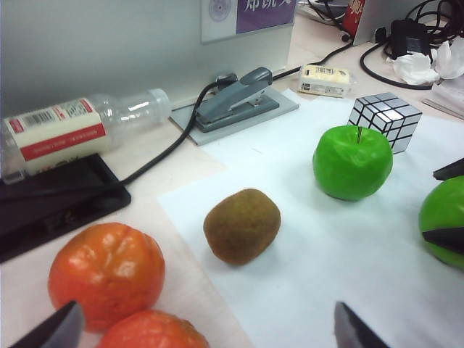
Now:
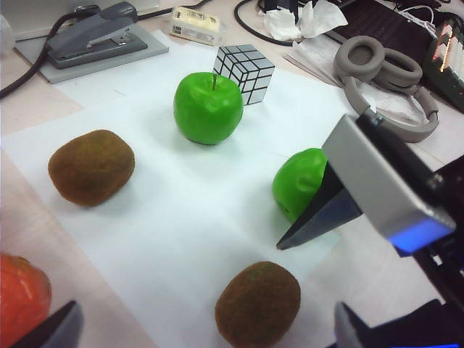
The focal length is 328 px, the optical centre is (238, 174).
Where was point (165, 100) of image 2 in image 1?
[300, 155]
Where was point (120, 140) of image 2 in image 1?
[267, 198]
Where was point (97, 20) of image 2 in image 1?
[237, 86]
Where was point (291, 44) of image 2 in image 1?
[429, 87]
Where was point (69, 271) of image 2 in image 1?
[223, 336]
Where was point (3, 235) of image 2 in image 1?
[163, 291]
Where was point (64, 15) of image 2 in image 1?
[208, 85]
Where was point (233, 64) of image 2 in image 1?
[374, 114]
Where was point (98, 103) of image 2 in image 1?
[239, 161]
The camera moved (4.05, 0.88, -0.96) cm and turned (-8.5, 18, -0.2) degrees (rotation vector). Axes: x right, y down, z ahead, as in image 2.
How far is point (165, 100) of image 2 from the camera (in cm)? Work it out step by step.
Same point in image 1: (300, 155)
Lens distortion: small
With the camera's turn undone = (300, 155) rotated by (8.5, -18, 0.2) degrees = (196, 105)
Parallax in x = 196 − 165 = 31 px
Pixels from centre = 196 − 238 = -42 px
Depth = (focal length × move right − pixels from centre × move ahead) / parallax = (328 × 4.05 − (-42) × (-0.96)) / 31 = (1328.4 − 40.32) / 31 = 1288.08 / 31 = 41.6 cm
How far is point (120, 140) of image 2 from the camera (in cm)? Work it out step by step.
Same point in image 1: (267, 198)
Lens distortion: small
With the camera's turn undone = (267, 198) rotated by (8.5, -18, 0.2) degrees = (162, 149)
Parallax in x = 162 − 120 = 42 px
Pixels from centre = 162 − 238 = -76 px
Depth = (focal length × move right − pixels from centre × move ahead) / parallax = (328 × 4.05 − (-76) × (-0.96)) / 42 = (1328.4 − 72.96) / 42 = 1255.44 / 42 = 29.9 cm
